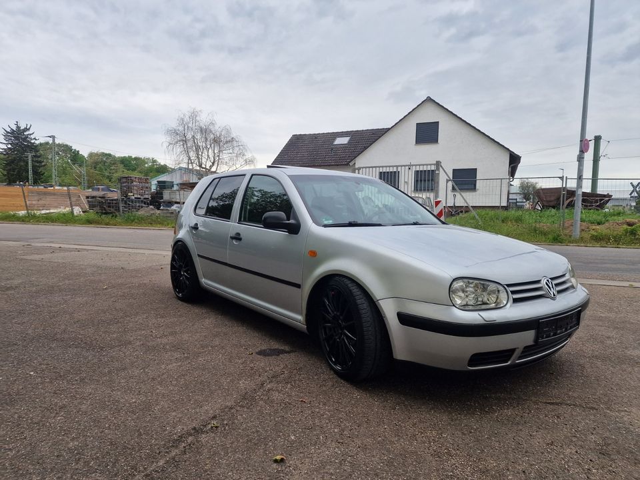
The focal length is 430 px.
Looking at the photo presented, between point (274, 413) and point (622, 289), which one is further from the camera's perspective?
point (622, 289)

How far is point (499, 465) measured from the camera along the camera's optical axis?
6.70ft

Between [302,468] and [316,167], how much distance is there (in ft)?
99.6

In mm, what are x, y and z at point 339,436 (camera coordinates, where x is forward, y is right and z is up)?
(2268, 99, -1026)

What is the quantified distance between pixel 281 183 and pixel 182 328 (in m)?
1.66

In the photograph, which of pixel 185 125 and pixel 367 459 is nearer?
pixel 367 459

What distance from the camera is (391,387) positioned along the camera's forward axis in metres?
2.83

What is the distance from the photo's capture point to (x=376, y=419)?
2434 mm

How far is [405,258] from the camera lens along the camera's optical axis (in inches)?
103

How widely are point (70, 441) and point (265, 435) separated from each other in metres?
0.97

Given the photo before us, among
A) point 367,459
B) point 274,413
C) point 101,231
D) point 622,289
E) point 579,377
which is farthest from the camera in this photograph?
point 101,231

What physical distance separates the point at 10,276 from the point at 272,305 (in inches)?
201

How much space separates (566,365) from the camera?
10.6 ft

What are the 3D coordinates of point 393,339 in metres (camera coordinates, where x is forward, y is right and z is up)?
(2.60, 0.44, -0.60)

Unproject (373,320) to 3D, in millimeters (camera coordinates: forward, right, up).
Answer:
(2662, 325, -493)

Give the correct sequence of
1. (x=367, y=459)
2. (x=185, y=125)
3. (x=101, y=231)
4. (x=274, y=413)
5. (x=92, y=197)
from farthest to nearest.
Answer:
(x=185, y=125) → (x=92, y=197) → (x=101, y=231) → (x=274, y=413) → (x=367, y=459)

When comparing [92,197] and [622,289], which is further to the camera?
[92,197]

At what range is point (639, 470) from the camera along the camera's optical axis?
200 centimetres

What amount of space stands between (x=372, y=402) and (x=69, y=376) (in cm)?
205

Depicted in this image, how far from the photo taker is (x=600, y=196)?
62.2ft

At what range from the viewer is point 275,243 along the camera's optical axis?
11.6 feet

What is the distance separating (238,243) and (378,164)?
25.8 m

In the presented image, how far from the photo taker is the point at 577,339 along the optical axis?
151 inches
